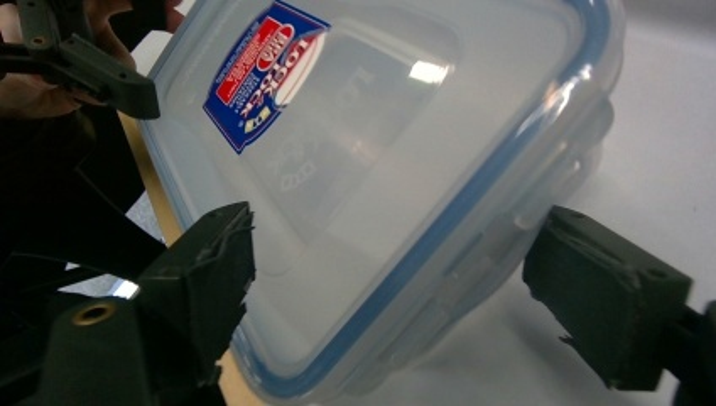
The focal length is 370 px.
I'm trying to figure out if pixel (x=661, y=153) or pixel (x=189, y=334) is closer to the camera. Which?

pixel (x=189, y=334)

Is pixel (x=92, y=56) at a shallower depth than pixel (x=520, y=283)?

no

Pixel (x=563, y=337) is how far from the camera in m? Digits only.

0.112

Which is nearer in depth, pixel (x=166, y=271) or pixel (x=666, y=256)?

pixel (x=166, y=271)

